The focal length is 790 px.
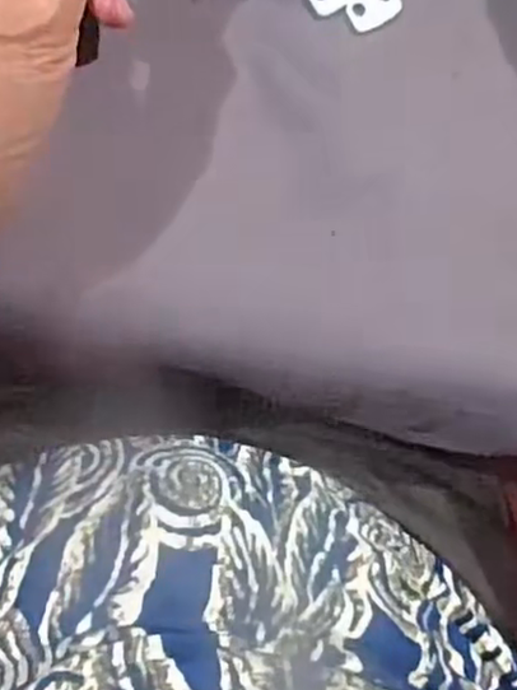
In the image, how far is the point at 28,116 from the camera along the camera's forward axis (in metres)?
0.214

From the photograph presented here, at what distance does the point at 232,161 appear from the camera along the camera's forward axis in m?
0.279

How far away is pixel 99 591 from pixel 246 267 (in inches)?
4.89

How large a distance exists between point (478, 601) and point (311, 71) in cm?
23.6

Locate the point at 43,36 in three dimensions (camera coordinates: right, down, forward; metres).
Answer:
(-0.058, -0.081, 0.208)

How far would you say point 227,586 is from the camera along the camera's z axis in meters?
0.268

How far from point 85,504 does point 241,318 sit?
0.303 ft

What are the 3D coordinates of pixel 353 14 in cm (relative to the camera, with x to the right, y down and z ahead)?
(3.2, -11.5, 28.3)

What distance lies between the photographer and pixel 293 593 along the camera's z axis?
27.6 cm

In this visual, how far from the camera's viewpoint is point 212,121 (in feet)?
0.911

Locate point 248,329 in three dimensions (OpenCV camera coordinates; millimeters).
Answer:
(-5, -5, 289)

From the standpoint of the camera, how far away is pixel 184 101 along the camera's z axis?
0.276 m

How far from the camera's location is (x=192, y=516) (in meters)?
0.287

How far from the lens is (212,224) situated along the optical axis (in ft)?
0.921

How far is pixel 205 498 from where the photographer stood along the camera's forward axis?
29.5cm
